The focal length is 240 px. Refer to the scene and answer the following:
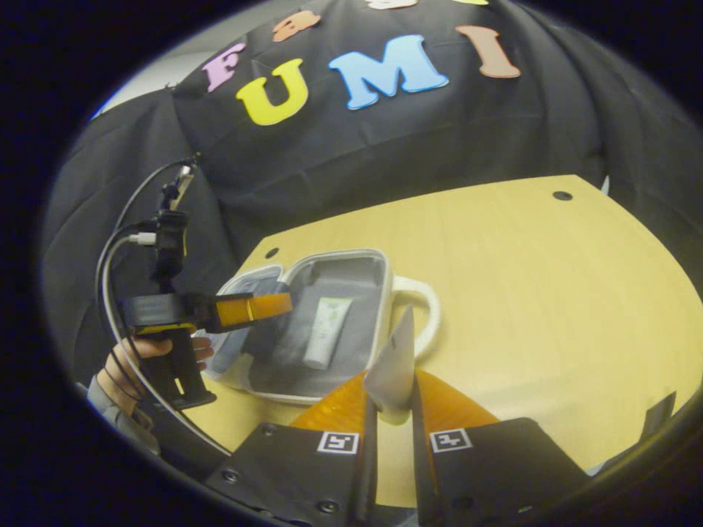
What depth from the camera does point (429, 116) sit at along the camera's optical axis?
1.881 feet

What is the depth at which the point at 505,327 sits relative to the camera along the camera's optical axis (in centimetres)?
24.8

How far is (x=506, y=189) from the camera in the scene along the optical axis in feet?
1.634

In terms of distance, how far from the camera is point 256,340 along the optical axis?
324 mm

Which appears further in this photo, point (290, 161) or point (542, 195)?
point (290, 161)

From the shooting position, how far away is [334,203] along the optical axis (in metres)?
0.880

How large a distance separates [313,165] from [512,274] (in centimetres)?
77.0

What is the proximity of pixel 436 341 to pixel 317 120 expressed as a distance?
32.95 inches

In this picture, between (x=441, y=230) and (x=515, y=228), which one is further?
(x=441, y=230)

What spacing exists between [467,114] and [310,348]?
81.6cm

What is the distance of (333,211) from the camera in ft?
2.964

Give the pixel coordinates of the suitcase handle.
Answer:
(427,315)

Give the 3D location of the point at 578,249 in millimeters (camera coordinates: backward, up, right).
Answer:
(-264, 33, 393)

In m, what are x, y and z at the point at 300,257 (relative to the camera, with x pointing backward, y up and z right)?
(-0.637, 0.020, -0.141)

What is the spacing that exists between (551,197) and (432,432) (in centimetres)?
62.2

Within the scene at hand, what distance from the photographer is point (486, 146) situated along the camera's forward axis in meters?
0.574

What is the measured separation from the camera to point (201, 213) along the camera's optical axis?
0.763 m

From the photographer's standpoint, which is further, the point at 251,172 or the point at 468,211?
the point at 251,172
